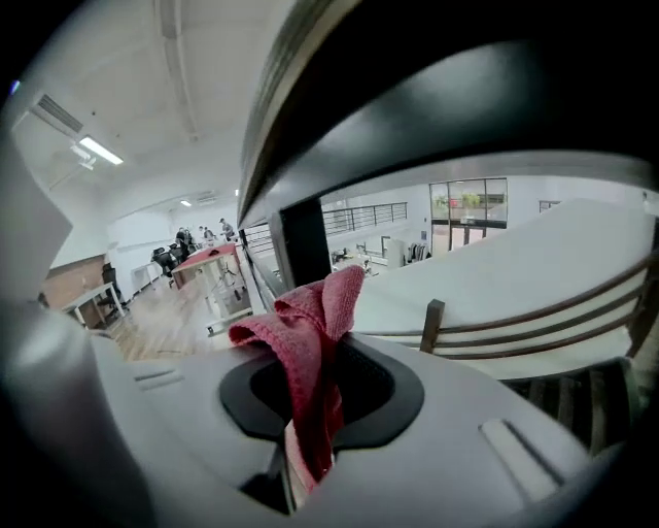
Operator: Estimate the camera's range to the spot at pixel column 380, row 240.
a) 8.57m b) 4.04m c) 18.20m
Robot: a
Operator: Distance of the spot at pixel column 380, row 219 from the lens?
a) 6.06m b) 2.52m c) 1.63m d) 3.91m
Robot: a
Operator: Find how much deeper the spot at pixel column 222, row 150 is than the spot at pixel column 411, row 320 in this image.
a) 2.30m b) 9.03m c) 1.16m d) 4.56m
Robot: c
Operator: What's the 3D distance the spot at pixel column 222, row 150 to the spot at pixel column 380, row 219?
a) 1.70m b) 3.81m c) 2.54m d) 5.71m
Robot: d
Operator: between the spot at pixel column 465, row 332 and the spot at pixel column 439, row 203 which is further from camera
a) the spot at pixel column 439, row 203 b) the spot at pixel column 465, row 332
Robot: a
